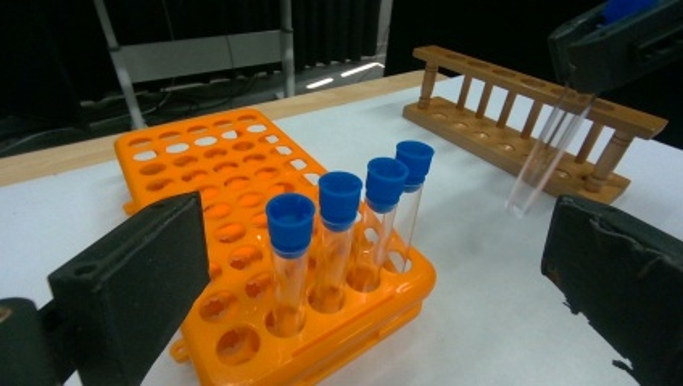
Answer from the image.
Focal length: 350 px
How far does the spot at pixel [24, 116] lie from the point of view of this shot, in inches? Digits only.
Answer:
56.9
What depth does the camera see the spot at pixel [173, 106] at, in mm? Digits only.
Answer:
1840
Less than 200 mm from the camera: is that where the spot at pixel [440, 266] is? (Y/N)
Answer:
N.
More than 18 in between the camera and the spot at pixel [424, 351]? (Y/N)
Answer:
N.
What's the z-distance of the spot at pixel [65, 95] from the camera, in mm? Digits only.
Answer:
1314
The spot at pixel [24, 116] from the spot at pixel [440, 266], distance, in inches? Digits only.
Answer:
73.6
